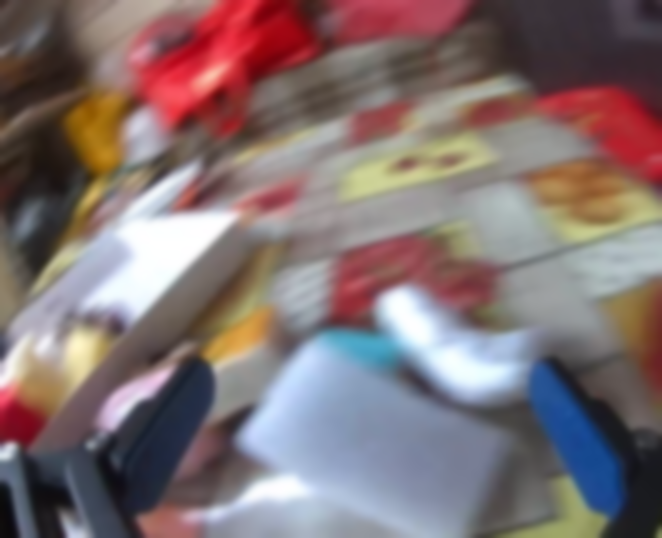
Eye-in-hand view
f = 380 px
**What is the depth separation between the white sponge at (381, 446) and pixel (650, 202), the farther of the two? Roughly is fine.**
about 79 mm

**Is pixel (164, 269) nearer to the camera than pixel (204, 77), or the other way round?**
pixel (164, 269)

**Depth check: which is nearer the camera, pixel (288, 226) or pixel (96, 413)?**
pixel (96, 413)

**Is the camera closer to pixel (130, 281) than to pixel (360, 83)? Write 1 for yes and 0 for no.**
1

